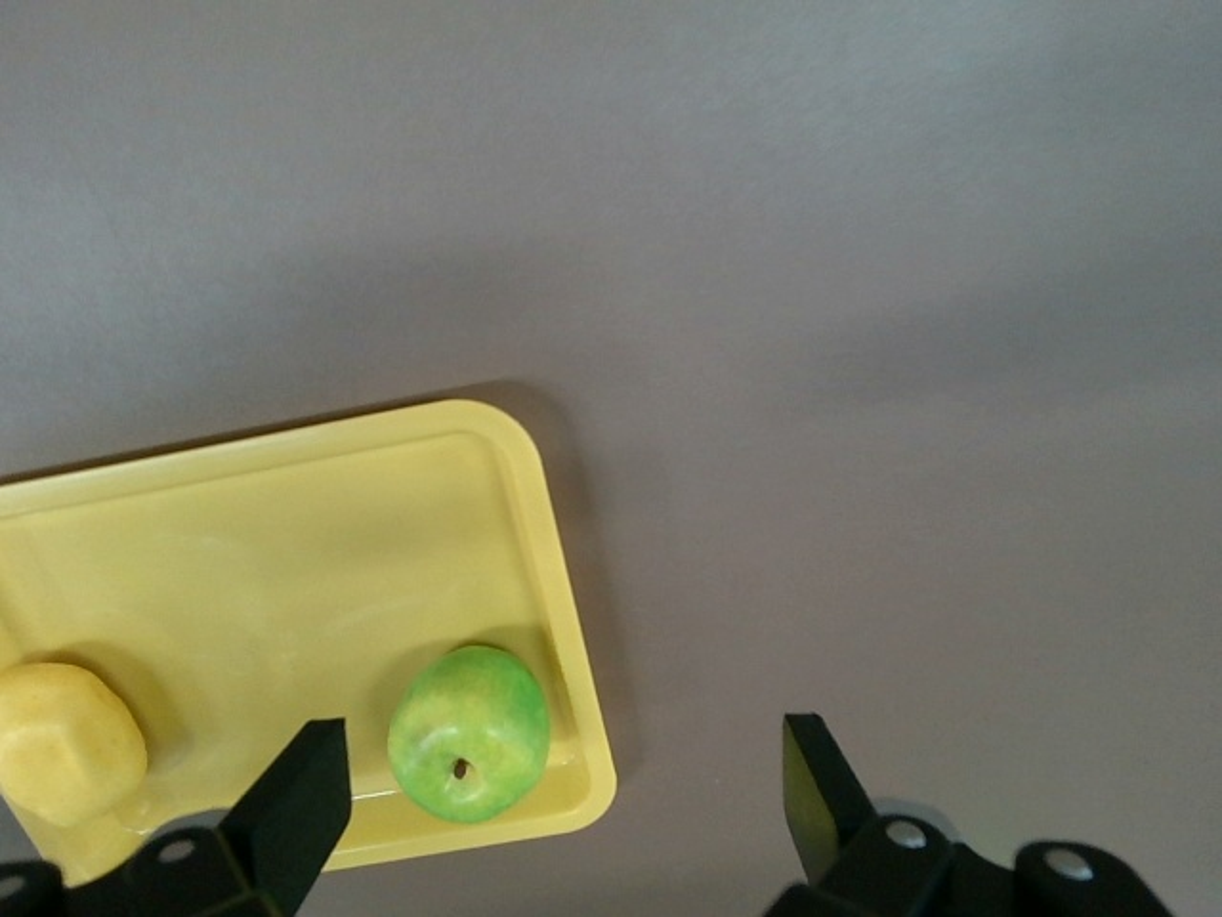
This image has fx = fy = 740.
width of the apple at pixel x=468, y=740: 8.0 cm.
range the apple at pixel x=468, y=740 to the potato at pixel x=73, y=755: 21.7 cm.
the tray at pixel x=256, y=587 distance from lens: 39.0 cm.
